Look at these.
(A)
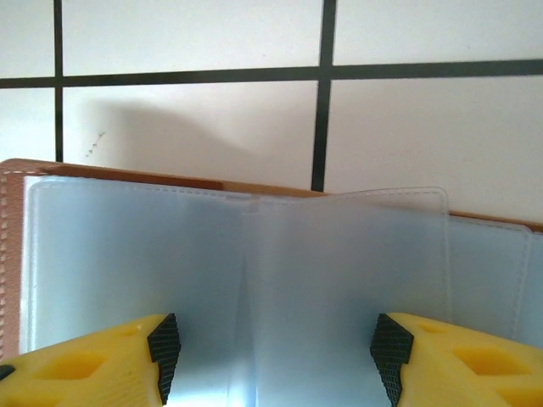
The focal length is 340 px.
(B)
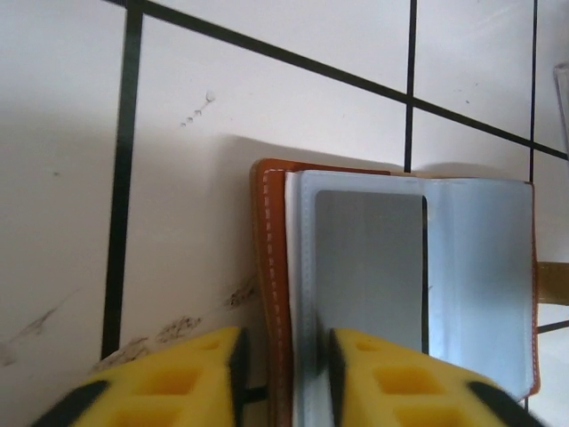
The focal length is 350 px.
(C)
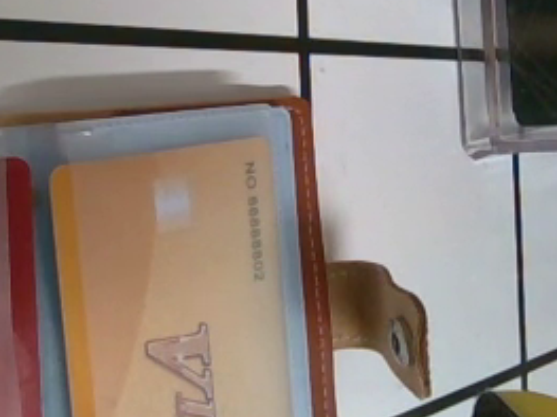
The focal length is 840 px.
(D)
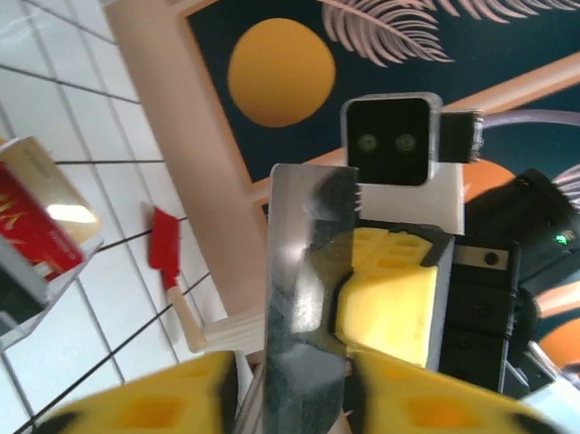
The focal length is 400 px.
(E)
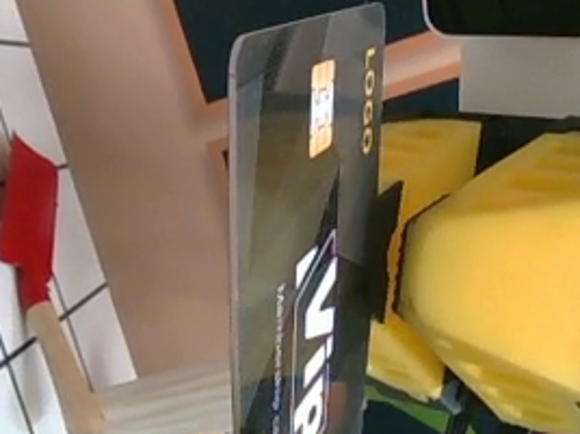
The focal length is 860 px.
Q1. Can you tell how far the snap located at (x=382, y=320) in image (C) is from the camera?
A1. Maybe 20.0 cm.

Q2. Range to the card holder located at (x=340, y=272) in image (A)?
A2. Roughly 9.1 cm from the viewpoint.

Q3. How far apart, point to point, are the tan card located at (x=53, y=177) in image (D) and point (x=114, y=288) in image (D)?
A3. I'd say 16.7 cm.

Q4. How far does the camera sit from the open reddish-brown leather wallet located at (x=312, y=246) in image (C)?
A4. About 19.6 cm from the camera.

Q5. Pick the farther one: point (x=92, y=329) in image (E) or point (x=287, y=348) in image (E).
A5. Point (x=92, y=329) in image (E) is further.

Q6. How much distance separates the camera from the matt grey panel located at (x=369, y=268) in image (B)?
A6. Estimated at 10.6 cm.

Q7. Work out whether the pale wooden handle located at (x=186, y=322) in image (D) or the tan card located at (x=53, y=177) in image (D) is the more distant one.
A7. I'd go with the pale wooden handle.

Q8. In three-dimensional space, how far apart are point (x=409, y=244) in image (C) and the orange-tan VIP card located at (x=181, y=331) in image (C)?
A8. I'd say 9.4 cm.

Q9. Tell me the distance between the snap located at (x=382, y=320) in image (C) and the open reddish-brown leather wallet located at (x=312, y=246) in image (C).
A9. Close to 2.3 cm.

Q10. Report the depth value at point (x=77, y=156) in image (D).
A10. 44.6 cm, roughly.

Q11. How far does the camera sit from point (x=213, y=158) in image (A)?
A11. Close to 10.8 cm.

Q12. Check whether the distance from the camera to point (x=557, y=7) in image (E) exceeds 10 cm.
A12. Yes.

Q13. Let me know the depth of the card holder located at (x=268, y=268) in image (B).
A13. Around 8.9 cm.

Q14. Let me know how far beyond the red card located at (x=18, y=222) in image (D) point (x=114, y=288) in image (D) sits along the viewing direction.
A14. 15.5 cm more distance.

